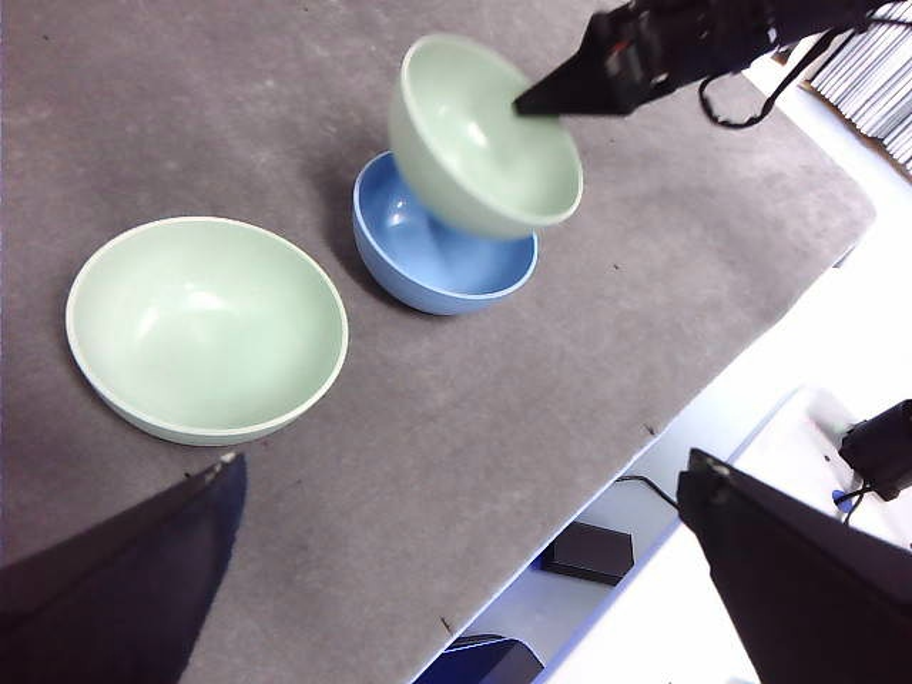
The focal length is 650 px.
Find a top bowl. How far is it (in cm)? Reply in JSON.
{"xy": [499, 174], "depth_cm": 47.7}
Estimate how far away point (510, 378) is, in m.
0.47
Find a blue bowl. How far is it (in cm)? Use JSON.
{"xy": [445, 271], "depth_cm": 49.8}
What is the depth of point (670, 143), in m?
0.76
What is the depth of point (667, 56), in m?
0.39
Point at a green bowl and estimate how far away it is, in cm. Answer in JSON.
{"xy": [207, 328], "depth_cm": 38.9}
